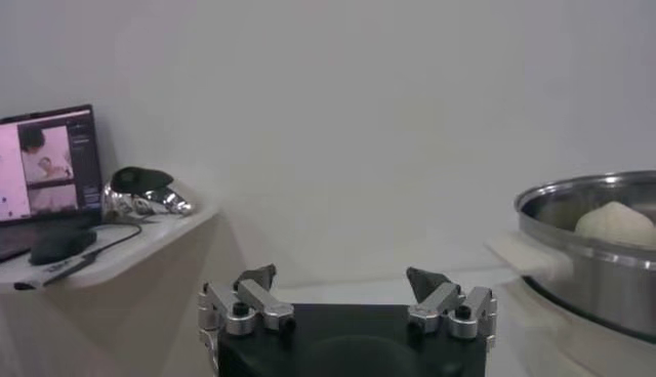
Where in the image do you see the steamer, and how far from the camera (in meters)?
[604,256], 0.264 meters

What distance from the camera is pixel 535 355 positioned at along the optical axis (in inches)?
14.78

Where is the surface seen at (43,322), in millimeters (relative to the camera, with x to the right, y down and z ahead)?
(-771, 356, 899)

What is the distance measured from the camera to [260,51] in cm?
69.0

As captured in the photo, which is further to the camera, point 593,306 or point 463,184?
point 463,184

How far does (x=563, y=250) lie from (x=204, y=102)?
68.6 cm

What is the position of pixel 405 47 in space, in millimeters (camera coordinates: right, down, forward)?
(147, -275, 649)

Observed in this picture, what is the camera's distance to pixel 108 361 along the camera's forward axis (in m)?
0.893

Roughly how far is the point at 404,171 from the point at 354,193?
11.3 cm

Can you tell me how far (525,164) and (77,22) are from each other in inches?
39.13

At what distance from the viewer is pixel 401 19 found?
0.642 m

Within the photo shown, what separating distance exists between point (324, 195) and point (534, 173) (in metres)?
0.419

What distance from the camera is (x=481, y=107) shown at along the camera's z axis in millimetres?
647

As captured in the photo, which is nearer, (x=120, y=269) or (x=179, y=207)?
(x=120, y=269)

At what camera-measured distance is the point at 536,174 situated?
65.4 cm

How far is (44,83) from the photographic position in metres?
0.773

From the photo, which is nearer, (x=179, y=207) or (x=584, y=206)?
(x=584, y=206)

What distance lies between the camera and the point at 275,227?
752mm
